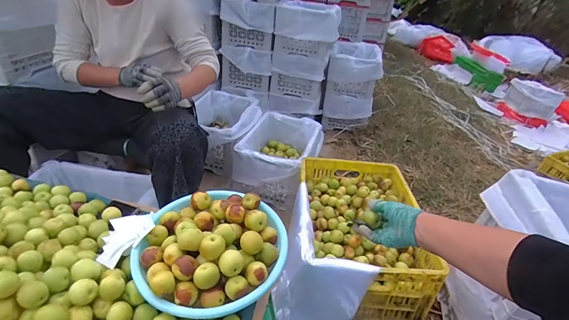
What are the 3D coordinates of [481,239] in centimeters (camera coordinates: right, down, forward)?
(26.6, 10.8, 43.6)

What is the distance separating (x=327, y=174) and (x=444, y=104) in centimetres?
190.8

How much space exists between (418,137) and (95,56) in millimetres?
1603

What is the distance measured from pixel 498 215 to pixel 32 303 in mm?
903

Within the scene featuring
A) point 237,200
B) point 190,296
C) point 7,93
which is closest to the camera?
point 190,296

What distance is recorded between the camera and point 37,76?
1.071 m

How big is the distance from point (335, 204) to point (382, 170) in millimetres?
254

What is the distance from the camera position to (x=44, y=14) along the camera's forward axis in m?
1.027

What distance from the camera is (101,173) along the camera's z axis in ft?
3.419

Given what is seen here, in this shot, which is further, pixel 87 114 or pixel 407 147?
pixel 407 147

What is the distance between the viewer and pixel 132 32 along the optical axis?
0.969 m

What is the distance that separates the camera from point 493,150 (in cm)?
228.8

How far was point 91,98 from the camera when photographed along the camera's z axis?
1034mm

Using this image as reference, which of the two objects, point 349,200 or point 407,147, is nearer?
point 349,200

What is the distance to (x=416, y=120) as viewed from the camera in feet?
6.516

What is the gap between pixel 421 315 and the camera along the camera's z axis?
2.848 ft

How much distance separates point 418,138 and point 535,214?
118.2 centimetres

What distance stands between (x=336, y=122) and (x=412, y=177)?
0.605 m

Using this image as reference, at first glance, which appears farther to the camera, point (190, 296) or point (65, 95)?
point (65, 95)

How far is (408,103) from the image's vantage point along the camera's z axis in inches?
91.07

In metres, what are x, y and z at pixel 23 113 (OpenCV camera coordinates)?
(-0.801, -0.141, 0.956)

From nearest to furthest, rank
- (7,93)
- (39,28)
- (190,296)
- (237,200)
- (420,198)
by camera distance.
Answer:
(190,296), (237,200), (7,93), (39,28), (420,198)

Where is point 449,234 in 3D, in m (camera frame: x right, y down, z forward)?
(0.240, 0.108, 0.468)
